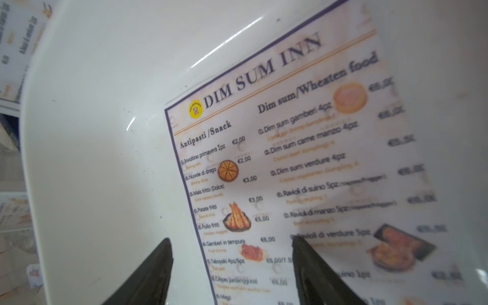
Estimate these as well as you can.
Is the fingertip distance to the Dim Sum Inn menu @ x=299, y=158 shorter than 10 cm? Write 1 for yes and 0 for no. 1
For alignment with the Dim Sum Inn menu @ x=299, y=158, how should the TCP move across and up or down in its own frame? right by 3.6 cm and up by 4.1 cm
